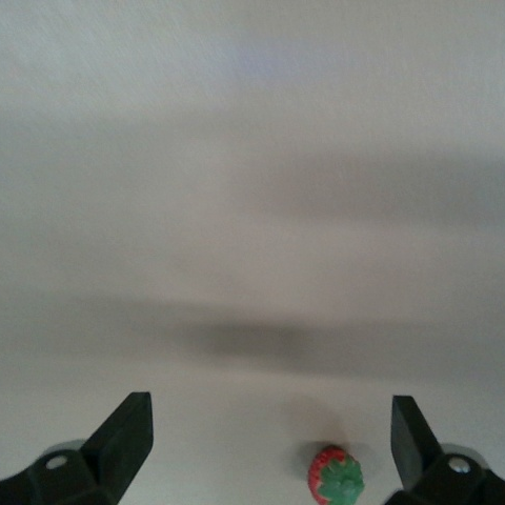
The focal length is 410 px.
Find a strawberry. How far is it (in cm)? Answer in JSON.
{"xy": [337, 476], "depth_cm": 22.6}
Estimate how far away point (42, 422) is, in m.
0.234
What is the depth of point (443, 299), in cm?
21.1
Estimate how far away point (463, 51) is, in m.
0.172
